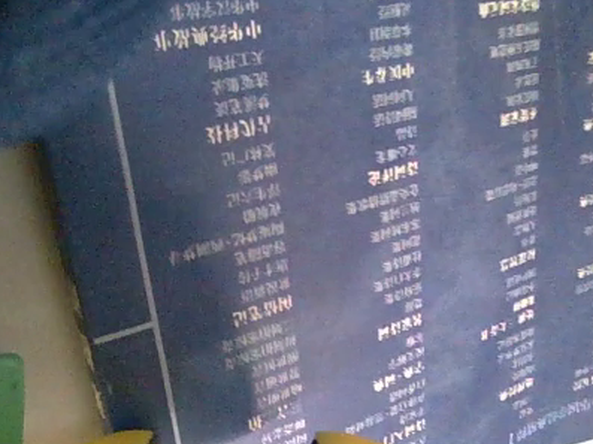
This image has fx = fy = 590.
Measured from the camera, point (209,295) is 10 cm away.
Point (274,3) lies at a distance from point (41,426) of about 8 cm.
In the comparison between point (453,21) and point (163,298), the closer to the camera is point (163,298).
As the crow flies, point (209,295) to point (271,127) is 3 cm.
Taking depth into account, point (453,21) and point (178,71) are 6 cm apart.
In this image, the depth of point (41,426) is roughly 9 cm.
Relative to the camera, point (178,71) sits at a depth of 9 cm.
